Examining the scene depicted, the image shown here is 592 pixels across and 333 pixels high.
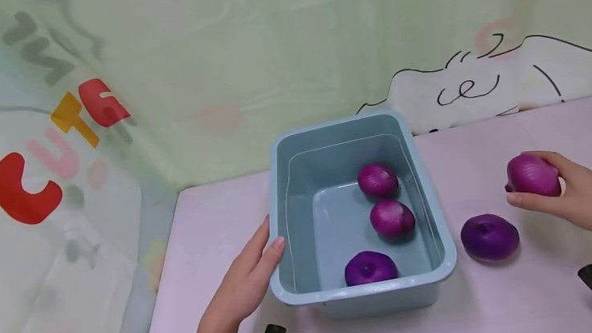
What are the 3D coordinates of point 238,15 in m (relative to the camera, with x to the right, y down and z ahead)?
(-0.081, -0.238, 0.541)

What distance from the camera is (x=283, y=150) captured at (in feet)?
2.129

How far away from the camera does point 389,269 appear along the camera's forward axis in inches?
23.20

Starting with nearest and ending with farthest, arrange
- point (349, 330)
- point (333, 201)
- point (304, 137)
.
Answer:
1. point (349, 330)
2. point (304, 137)
3. point (333, 201)

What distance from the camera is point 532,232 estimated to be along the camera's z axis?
59.7cm

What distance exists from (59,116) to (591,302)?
80.9 cm

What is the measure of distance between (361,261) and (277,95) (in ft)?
1.113

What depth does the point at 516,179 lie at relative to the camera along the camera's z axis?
492 millimetres

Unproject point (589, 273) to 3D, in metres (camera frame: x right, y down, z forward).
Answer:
(0.349, 0.140, 0.452)

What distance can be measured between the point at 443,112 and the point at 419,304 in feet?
1.365

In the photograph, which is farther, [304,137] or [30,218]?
[304,137]

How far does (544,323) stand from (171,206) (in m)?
0.708

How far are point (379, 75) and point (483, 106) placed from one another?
27.1cm

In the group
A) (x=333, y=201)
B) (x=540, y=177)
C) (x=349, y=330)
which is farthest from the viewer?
(x=333, y=201)

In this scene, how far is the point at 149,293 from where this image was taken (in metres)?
0.731

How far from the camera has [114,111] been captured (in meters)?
0.717

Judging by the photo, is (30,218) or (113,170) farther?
(113,170)

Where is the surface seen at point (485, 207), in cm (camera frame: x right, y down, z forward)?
(32.2, 7.7, 64.8)

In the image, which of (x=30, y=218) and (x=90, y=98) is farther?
(x=90, y=98)

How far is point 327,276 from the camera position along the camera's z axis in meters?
0.654

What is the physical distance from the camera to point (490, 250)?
55.9 centimetres

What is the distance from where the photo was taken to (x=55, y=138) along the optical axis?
1.925 ft

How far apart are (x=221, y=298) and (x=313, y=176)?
32.7 cm
